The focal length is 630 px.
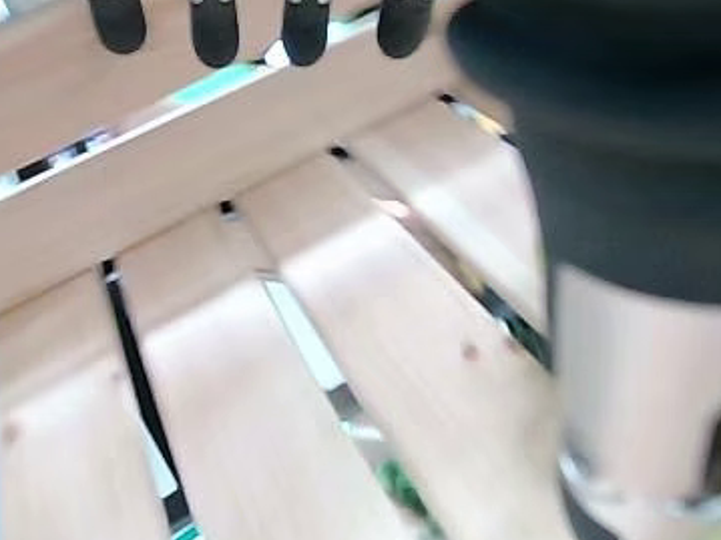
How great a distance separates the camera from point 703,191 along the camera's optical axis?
6.2 centimetres

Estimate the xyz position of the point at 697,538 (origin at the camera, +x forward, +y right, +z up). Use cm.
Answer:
(9.8, 4.7, -3.8)

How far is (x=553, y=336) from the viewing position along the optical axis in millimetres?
90

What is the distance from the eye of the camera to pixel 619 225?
0.07 meters

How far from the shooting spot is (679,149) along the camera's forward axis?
0.06m

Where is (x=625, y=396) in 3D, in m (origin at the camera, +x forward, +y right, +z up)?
(0.085, 0.033, -0.016)

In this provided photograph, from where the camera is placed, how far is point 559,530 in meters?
0.14

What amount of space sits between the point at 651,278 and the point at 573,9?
0.100 ft

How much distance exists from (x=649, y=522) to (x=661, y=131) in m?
0.06

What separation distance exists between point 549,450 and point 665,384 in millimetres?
76

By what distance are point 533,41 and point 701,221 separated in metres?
0.02

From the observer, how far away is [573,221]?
71 mm

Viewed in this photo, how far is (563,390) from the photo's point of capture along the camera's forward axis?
94 mm

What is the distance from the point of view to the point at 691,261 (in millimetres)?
68

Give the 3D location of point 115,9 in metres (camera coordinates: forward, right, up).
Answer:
(0.159, -0.065, 0.070)

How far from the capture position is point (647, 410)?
8.4 centimetres
